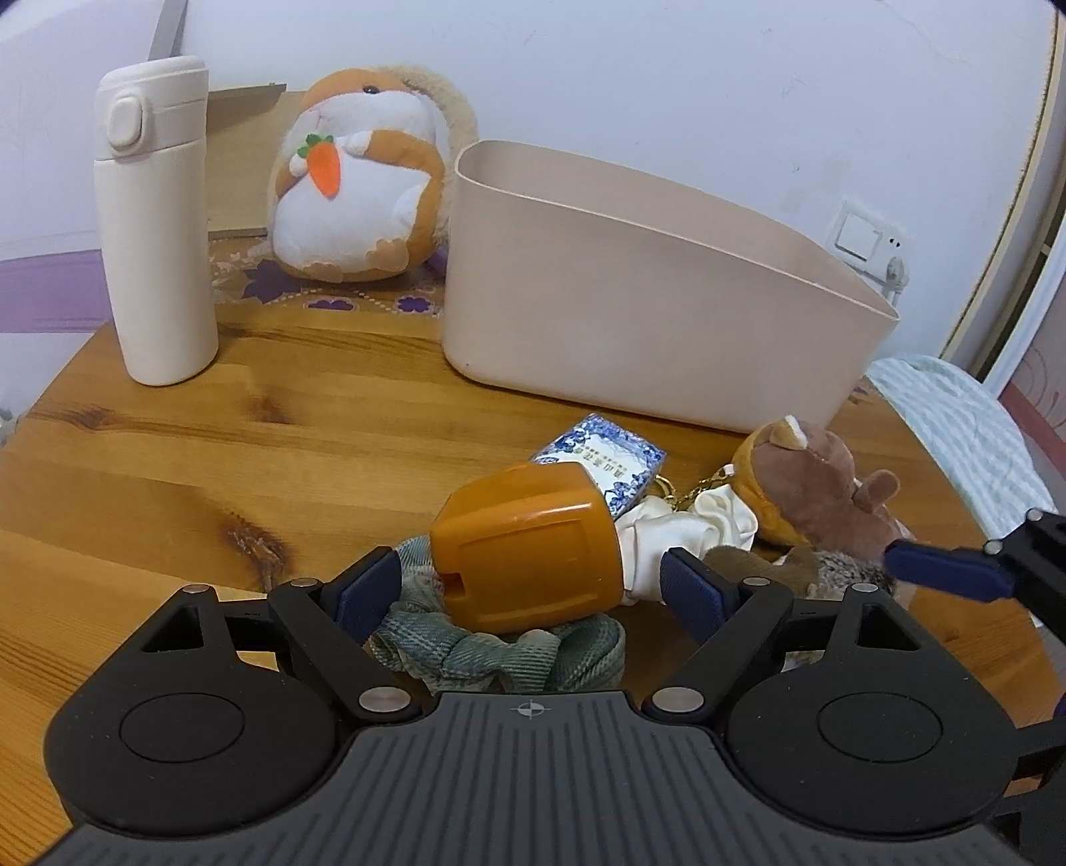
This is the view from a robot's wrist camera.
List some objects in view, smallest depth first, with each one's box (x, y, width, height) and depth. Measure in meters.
1. striped cloth: [366, 536, 259, 157]; 0.121 m
2. orange plastic container: [430, 462, 193, 172]; 0.125 m
3. white satin scrunchie: [616, 485, 142, 119]; 0.186 m
4. brown plush toy: [730, 416, 174, 146]; 0.199 m
5. beige plastic bin: [443, 140, 455, 292]; 0.232 m
6. blue floral packet: [531, 414, 135, 105]; 0.238 m
7. hamster plush toy: [268, 67, 208, 215]; 0.285 m
8. white wall socket: [825, 202, 86, 82]; 0.529 m

